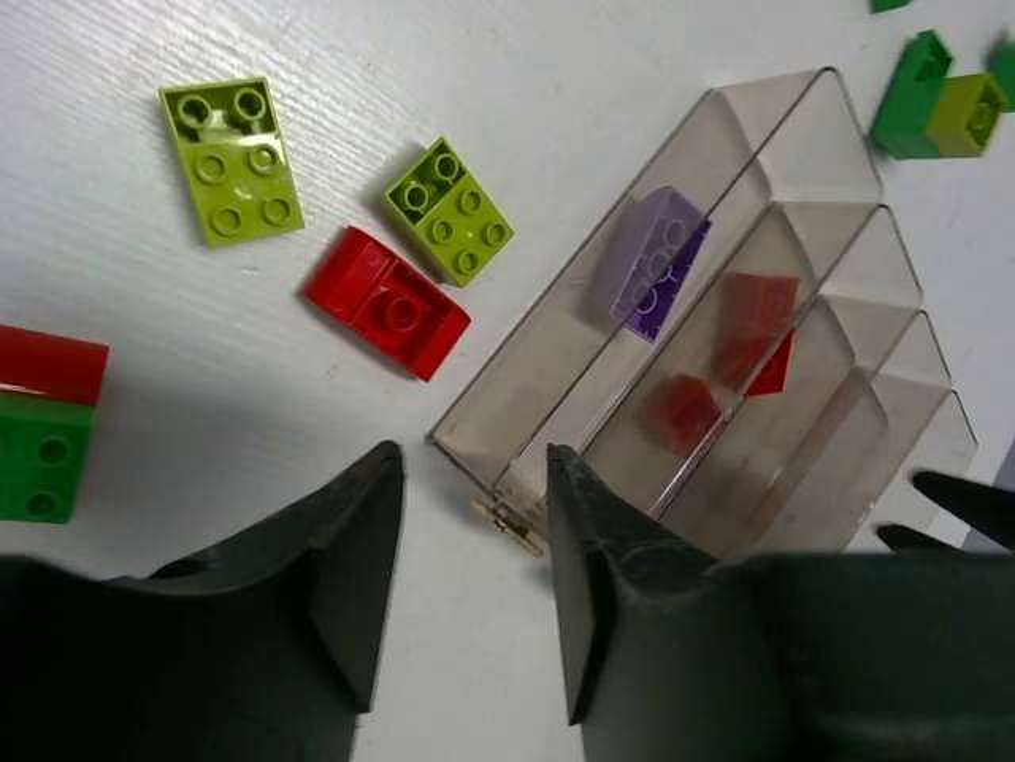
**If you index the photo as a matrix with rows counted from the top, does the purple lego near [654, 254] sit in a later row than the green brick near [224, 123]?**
yes

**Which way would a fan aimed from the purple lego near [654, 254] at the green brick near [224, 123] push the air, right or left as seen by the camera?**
left

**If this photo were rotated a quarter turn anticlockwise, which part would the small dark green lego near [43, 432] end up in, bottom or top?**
bottom

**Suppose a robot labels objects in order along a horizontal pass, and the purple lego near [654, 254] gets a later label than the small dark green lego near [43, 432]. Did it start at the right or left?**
left

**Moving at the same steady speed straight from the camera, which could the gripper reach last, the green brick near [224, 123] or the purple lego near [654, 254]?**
the purple lego

